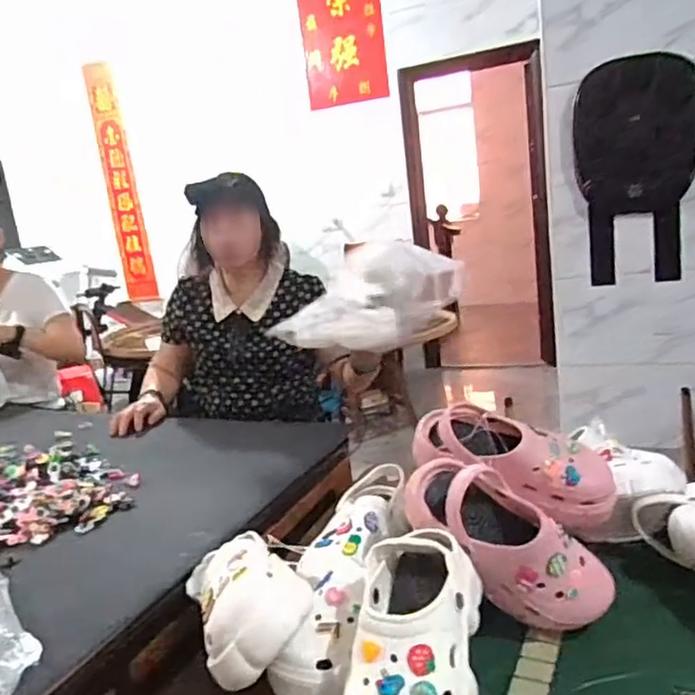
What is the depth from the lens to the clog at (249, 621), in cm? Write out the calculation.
Edges: (308, 583), (214, 680)
Actual size across the line of sight ~ 15.1 cm
Apparent size = sqrt((308 - 214)**2 + (680 - 583)**2) = 135 px
Focal length ~ 620 px
Distance = focal length * actual size / apparent size = 620 * 15.1 / 135 = 69.3 cm
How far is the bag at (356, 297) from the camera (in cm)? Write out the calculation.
Edges: (268, 334), (461, 265)
Actual size across the line of sight ~ 38.7 cm
Apparent size = sqrt((461 - 268)**2 + (334 - 265)**2) = 205 px
Distance = focal length * actual size / apparent size = 620 * 38.7 / 205 = 117.0 cm
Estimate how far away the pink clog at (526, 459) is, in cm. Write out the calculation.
Edges: (420, 421), (615, 504)
Actual size across the line of sight ~ 27.5 cm
Apparent size = sqrt((615 - 420)**2 + (504 - 421)**2) = 212 px
Distance = focal length * actual size / apparent size = 620 * 27.5 / 212 = 80.4 cm
